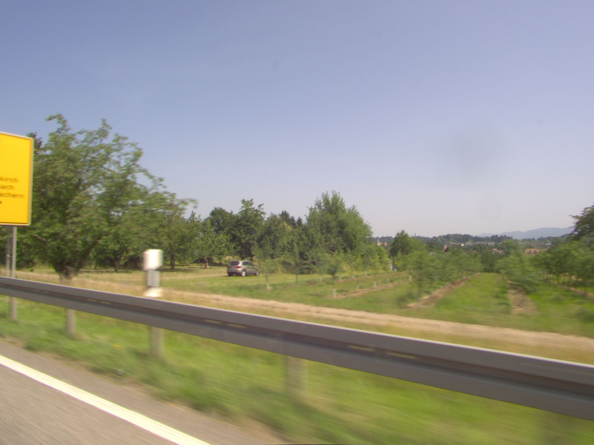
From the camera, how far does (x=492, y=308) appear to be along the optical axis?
1888 cm

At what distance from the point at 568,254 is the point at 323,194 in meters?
37.7

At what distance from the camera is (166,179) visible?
1449 centimetres

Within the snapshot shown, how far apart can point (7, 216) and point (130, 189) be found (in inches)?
165

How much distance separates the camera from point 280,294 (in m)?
21.1

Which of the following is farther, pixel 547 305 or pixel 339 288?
pixel 339 288

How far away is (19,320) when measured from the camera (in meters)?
6.29

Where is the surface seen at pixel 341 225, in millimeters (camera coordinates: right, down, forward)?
(6797, 493, 55334)

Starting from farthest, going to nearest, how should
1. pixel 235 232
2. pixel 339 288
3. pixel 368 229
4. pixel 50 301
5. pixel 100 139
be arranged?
pixel 368 229
pixel 235 232
pixel 339 288
pixel 100 139
pixel 50 301

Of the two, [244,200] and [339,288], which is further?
[244,200]

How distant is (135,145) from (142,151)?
2487 millimetres

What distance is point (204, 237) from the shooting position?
46.1 m

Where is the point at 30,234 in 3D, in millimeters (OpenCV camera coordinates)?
(-9463, 428, 13254)

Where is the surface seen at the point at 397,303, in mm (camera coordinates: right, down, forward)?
(5082, 3936, 18217)

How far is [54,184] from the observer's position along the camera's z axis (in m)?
14.7

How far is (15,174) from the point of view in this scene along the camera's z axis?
445 inches

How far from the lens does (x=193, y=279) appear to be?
31357 millimetres

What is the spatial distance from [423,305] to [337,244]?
29411mm

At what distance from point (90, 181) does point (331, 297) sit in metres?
14.1

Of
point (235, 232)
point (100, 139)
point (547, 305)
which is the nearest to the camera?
point (100, 139)

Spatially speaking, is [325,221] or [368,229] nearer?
[325,221]

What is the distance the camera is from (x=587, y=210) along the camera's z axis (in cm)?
4305

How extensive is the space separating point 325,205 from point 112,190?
4498 cm
